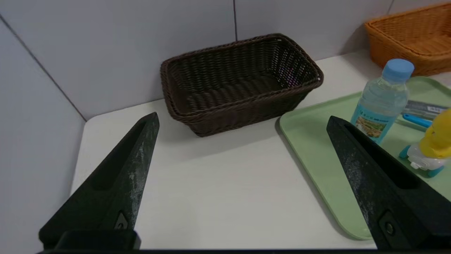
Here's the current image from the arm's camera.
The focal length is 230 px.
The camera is 365 mm above the work surface.
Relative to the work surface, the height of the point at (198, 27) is 157 mm.
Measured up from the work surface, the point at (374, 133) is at 65 mm.
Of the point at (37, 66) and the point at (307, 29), the point at (307, 29) is lower.
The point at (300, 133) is 0 mm above the work surface.
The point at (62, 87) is 95 mm above the work surface.
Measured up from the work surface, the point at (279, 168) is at 0 mm.
